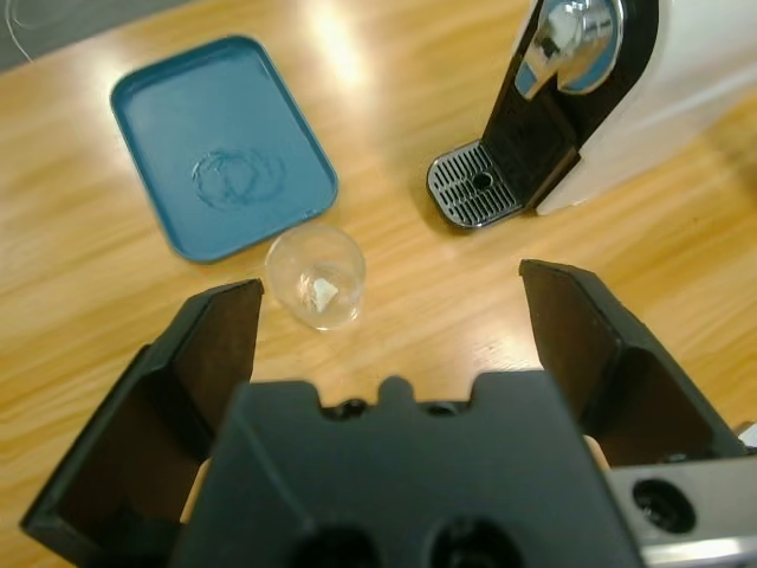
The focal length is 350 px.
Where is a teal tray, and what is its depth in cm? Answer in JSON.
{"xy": [219, 142], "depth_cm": 36.2}
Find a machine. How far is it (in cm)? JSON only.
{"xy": [591, 83], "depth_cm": 20.9}
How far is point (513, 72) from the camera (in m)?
0.268
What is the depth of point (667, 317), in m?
0.350
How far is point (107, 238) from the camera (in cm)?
33.2
